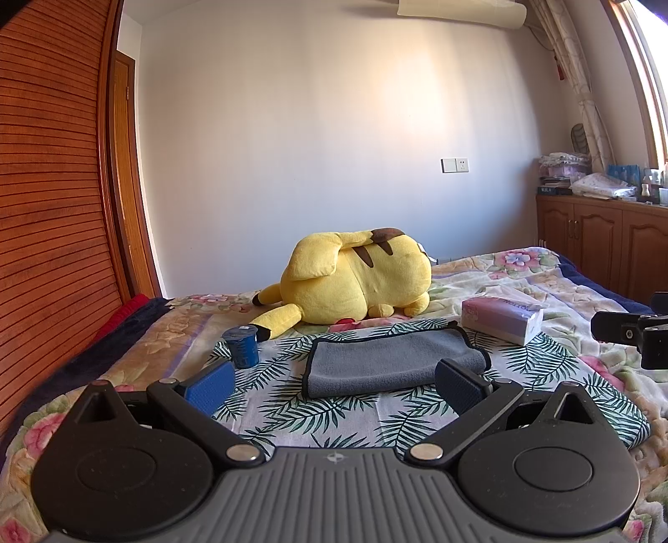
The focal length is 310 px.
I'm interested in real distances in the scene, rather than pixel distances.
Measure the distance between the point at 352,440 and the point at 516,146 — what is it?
1997 millimetres

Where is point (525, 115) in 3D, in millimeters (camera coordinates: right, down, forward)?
(1237, -1135, 1520)

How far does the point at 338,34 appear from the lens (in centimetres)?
140.0

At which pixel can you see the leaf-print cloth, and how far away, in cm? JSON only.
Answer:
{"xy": [317, 411], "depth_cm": 41.2}

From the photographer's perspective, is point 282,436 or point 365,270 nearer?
point 282,436

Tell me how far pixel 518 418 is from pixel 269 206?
1769 millimetres

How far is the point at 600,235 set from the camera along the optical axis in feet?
3.729

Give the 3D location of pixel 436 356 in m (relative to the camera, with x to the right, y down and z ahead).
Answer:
(0.167, 0.112, 0.495)

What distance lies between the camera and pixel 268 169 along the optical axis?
1648 mm

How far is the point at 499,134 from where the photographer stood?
1.573m

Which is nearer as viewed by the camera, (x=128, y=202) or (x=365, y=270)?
(x=365, y=270)

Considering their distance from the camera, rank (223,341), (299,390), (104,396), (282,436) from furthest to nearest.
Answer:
(223,341) → (299,390) → (282,436) → (104,396)

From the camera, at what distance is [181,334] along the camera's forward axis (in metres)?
0.717

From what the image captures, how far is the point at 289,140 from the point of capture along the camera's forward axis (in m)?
1.604

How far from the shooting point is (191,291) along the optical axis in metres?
1.857

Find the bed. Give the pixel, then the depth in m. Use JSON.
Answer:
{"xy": [563, 272], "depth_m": 0.862}

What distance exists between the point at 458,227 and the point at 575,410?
185.2 cm

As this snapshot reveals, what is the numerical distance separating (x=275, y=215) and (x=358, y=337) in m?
1.273

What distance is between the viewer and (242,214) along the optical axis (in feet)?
5.646
